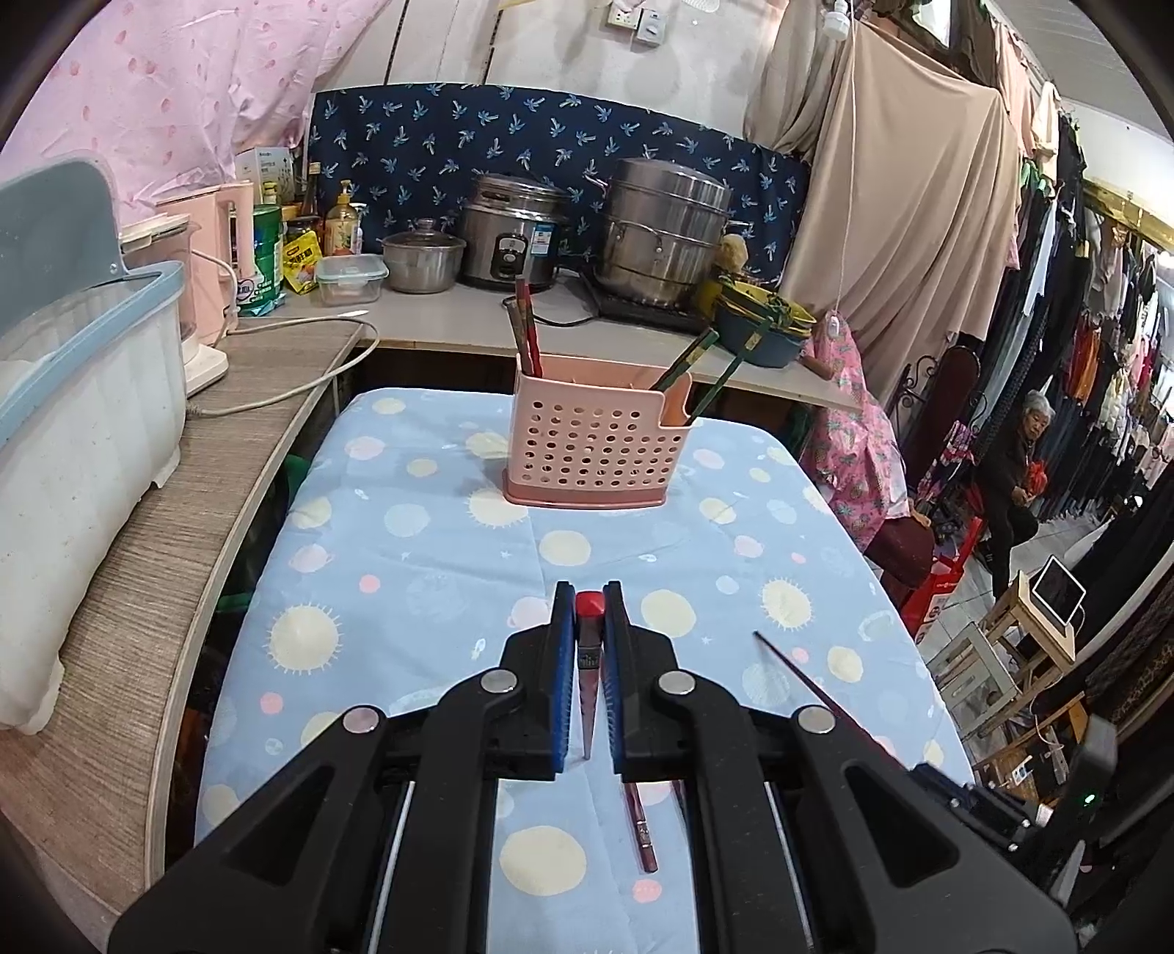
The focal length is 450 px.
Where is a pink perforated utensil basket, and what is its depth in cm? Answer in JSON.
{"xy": [593, 439], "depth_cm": 44.3}
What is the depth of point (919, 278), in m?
1.074
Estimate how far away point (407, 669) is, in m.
0.300
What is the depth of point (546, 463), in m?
0.452
